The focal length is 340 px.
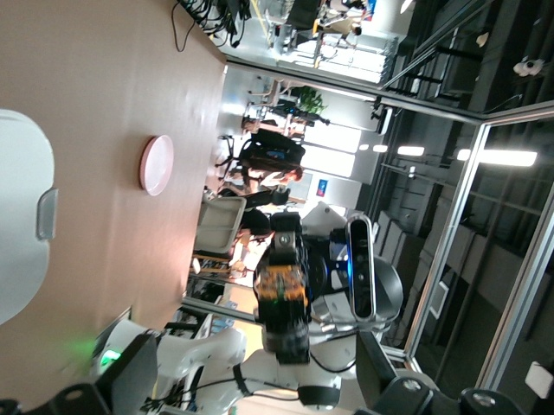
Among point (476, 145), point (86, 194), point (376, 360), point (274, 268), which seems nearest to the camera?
point (376, 360)

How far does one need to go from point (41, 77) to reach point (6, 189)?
10.29 inches

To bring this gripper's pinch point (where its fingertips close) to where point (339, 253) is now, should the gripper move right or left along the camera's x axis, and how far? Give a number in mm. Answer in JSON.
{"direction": "right", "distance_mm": 76}

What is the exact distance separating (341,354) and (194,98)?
102.2 cm

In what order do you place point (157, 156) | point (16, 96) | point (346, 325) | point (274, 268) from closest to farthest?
point (274, 268)
point (346, 325)
point (16, 96)
point (157, 156)

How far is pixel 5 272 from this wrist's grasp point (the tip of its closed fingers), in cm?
39.9

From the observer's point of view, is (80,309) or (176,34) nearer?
(80,309)

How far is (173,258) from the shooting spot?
1410 millimetres

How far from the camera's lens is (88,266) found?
790mm

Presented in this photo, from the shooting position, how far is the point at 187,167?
1326 mm

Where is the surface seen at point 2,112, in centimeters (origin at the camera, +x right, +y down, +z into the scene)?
(-28.7, -10.2, 34.5)

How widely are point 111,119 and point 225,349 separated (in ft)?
2.342

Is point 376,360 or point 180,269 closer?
point 376,360

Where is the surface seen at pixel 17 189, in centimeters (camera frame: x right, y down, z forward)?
(-30.7, -2.5, 38.9)

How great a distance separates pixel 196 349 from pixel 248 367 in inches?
7.46

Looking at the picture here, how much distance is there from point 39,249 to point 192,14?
2.881ft

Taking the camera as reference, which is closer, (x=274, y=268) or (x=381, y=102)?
(x=274, y=268)

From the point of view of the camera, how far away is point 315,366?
57.0 cm

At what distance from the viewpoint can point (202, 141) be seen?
142.5cm

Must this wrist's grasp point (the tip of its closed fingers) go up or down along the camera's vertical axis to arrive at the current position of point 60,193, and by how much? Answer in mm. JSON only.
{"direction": "up", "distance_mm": 97}

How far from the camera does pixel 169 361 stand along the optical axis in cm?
96.5

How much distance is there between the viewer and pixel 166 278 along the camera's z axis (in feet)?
4.535

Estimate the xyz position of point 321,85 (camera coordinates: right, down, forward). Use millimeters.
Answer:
(182, -548, 1454)

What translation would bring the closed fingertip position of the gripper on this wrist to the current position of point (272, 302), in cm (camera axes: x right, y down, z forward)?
(0.4, 1.2, 11.0)

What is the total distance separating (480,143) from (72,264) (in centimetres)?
152.0

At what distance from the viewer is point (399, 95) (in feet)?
4.626

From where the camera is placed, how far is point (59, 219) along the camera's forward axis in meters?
0.653
